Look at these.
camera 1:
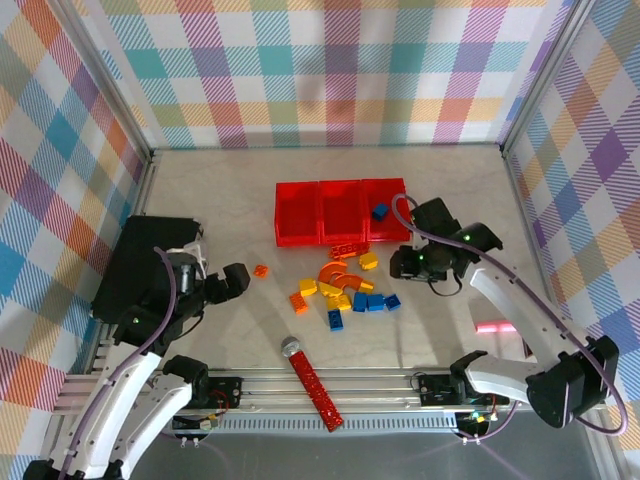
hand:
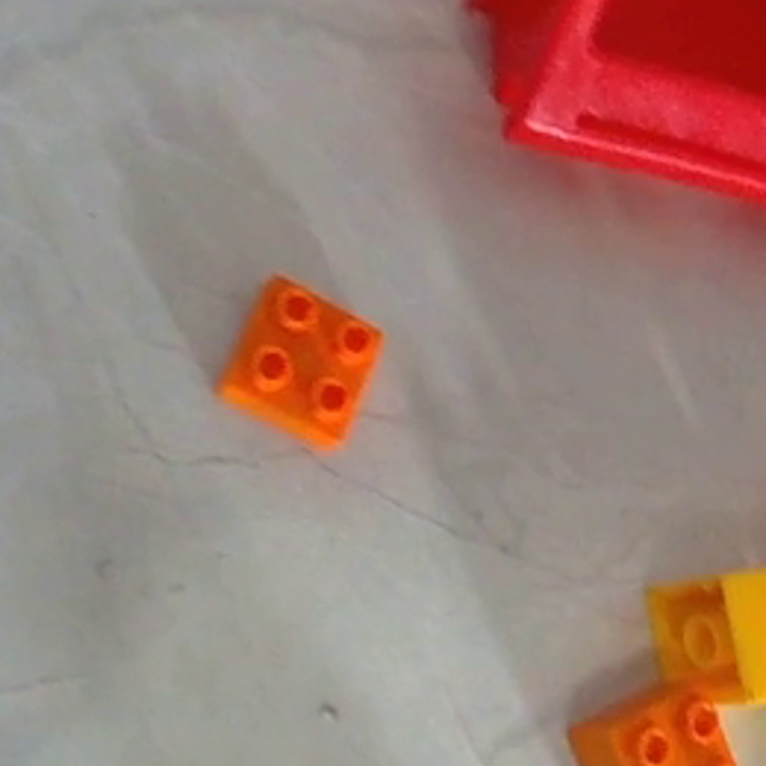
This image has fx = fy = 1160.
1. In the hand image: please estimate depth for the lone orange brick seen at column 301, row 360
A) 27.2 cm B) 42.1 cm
A) 27.2 cm
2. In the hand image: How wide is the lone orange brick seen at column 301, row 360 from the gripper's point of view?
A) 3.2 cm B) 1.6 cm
A) 3.2 cm
